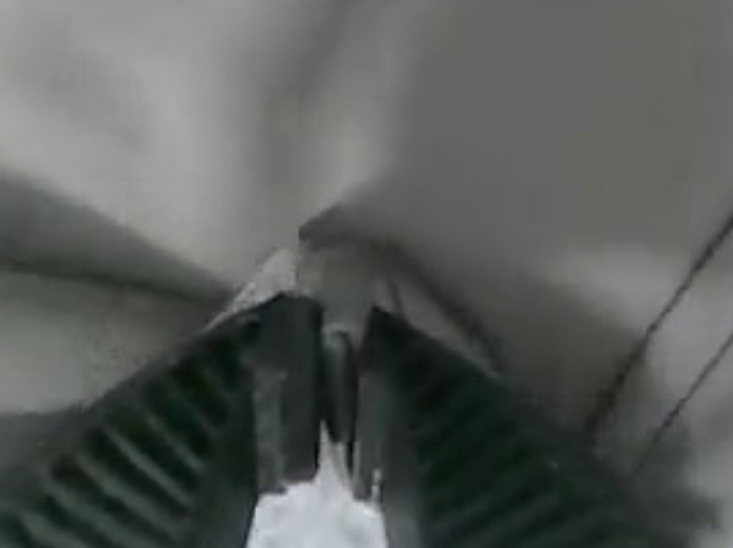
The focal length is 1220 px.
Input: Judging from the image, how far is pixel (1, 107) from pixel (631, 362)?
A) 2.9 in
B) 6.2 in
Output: A) 2.9 in
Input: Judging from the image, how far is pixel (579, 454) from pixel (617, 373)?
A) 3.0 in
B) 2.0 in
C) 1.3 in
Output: C) 1.3 in
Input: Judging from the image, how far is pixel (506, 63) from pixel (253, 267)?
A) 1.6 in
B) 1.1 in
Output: A) 1.6 in
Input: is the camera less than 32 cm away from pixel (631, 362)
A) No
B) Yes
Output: B) Yes
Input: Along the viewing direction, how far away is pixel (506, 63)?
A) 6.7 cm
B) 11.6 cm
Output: B) 11.6 cm
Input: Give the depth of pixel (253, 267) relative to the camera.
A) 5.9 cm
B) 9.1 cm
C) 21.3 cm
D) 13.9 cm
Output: D) 13.9 cm
